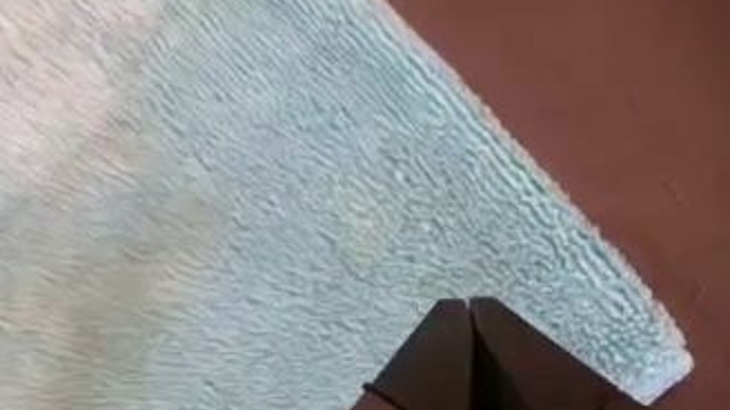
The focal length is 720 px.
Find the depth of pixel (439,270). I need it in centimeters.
Pixel (439,270) sits about 16 centimeters away.
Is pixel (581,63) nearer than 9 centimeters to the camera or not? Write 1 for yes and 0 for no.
0
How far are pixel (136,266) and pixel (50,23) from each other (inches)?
Best guess: 3 inches.
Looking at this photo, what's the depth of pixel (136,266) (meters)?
The camera is 0.18 meters from pixel (136,266).
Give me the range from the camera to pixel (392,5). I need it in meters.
The camera is 0.19 meters from pixel (392,5).
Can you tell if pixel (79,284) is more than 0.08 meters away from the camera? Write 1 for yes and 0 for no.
1
